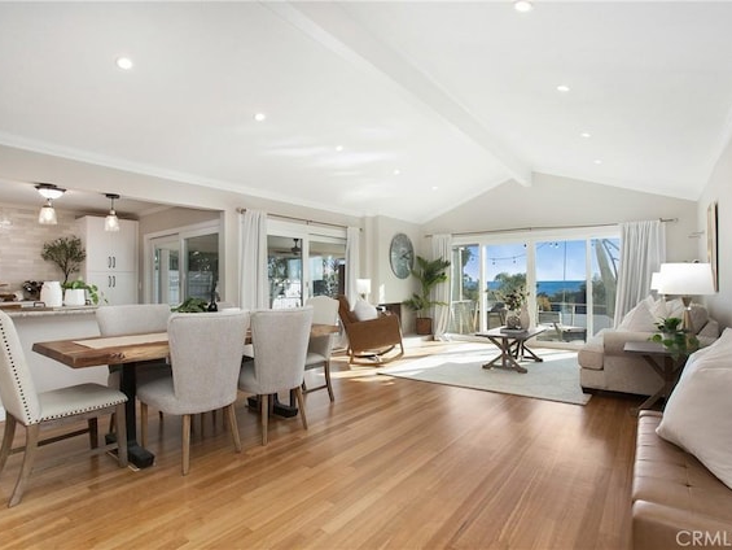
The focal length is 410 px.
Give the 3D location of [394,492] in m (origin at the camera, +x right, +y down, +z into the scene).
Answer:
(0.16, 1.23, 2.35)

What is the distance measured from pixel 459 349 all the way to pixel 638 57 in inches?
204

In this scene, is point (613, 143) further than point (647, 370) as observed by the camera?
Yes

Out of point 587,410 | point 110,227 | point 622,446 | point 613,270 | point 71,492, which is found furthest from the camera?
point 613,270

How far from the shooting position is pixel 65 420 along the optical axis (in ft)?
7.67

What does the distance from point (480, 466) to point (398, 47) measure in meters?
3.22

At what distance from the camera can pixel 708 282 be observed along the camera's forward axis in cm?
356

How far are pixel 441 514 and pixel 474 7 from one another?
2999 millimetres

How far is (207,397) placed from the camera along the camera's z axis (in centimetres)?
269

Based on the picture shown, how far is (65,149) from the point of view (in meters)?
3.82

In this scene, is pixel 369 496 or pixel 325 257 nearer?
pixel 369 496

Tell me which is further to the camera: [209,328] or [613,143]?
[613,143]

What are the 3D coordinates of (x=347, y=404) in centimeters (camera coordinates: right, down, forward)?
(-18, 126, 404)

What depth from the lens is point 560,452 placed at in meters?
2.92

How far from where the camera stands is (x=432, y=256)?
8.83m

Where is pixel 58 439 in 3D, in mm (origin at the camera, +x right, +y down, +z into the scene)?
(-1898, 1012, 2501)

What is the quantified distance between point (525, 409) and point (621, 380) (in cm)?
114

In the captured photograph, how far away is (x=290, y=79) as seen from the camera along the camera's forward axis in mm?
3622

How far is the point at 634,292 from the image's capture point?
21.6 feet

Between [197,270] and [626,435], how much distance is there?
5577 millimetres

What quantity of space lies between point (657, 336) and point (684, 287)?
1.73 ft

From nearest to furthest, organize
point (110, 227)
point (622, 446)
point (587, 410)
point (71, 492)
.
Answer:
point (71, 492)
point (622, 446)
point (587, 410)
point (110, 227)

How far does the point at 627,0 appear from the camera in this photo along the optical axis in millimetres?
2309
